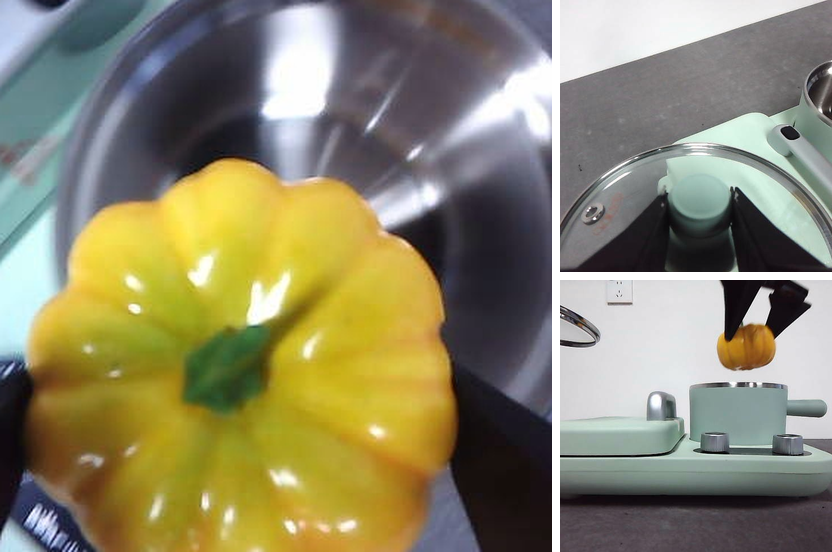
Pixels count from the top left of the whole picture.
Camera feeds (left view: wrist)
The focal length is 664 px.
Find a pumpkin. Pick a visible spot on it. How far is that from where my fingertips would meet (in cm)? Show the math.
Where the fingertips would meet: pixel (240, 390), depth: about 12.3 cm
Pumpkin: pixel (247, 389), depth: about 10.8 cm
Ahead = object depth - fingertip depth = 10.8 - 12.3 = -1.5 cm
Right of the fingertips: about 0.1 cm
Down from the fingertips: about -0.4 cm
Distance = sqrt(ahead^2 + right^2 + down^2) = sqrt((-1.5)^2 + 0.1^2 + (-0.4)^2) = 1.6 cm
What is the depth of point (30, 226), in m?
0.268
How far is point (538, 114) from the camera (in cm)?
18.6
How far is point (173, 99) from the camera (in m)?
0.212
